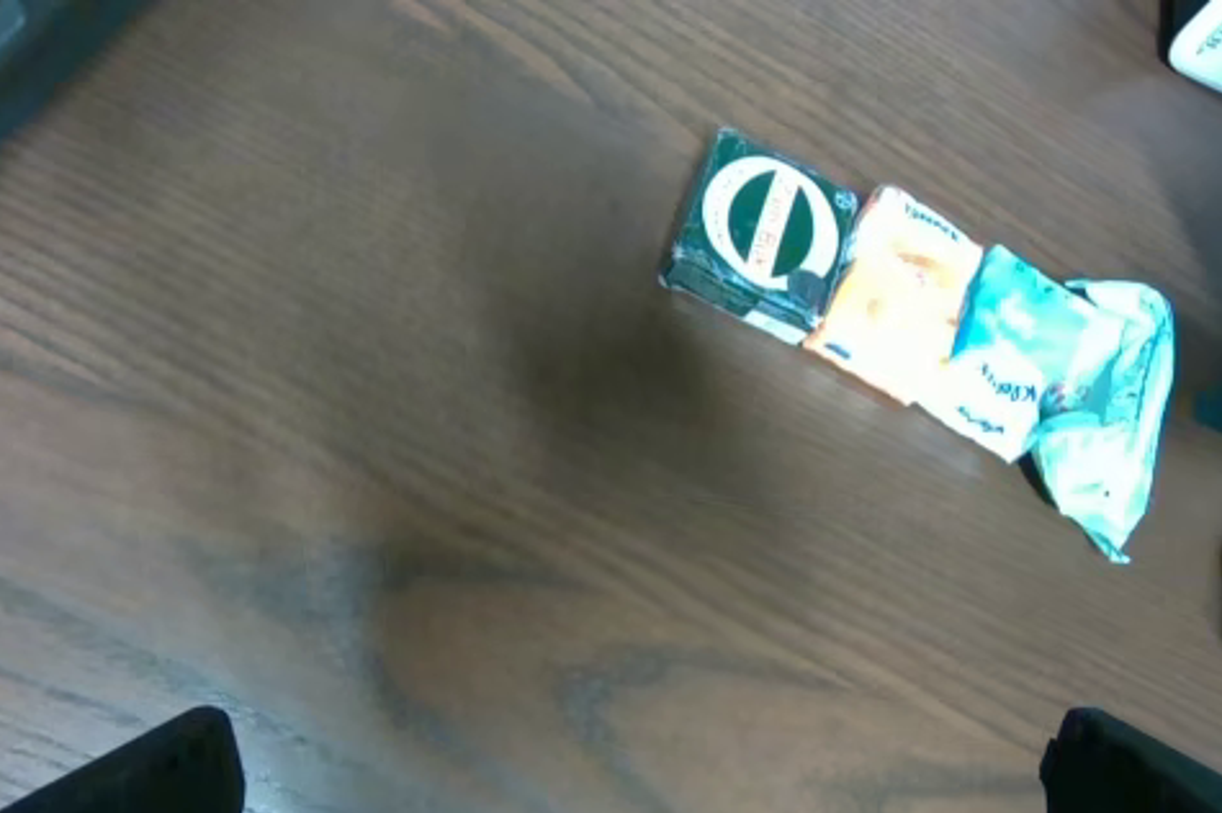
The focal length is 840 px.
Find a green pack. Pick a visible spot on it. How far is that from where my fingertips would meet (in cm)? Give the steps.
Where the fingertips would meet: pixel (628, 760), depth ≈ 9.5 cm
Green pack: pixel (760, 243), depth ≈ 31.0 cm
Forward = object depth − fingertip depth = 31.0 − 9.5 = 21.5 cm
Right of the fingertips ≈ 4.7 cm
Down from the fingertips ≈ -11.6 cm
Straight-line distance = √(forward² + right² + down²) = √(21.5² + 4.7² + (-11.6)²) = 24.9 cm
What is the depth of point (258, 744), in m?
0.246
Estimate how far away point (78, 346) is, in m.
0.259
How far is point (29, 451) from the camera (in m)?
0.248
